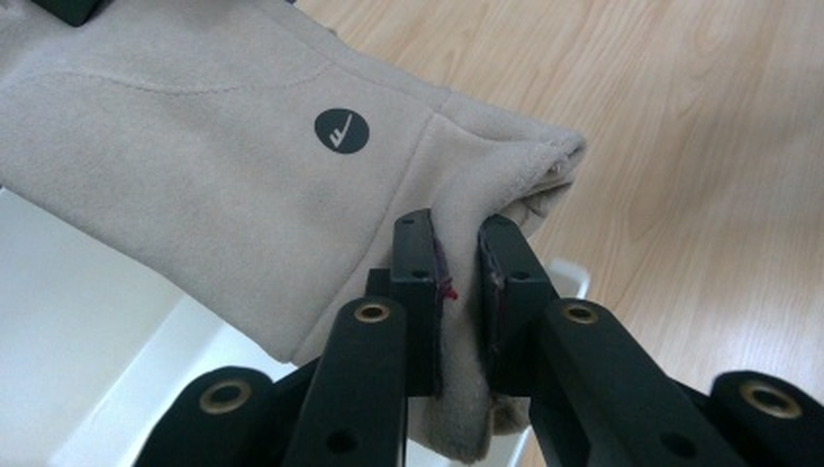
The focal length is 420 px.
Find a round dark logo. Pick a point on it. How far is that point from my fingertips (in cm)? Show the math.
Where the fingertips would meet: at (448, 261), depth: about 11.4 cm
Round dark logo: at (341, 129), depth: about 13.4 cm
Forward = object depth - fingertip depth = 13.4 - 11.4 = 2.0 cm
Right of the fingertips: about -3.2 cm
Down from the fingertips: about -4.1 cm
Distance = sqrt(forward^2 + right^2 + down^2) = sqrt(2.0^2 + (-3.2)^2 + (-4.1)^2) = 5.6 cm
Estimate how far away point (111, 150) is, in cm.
11.3
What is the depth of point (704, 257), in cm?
28.0
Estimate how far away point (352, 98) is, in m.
0.144
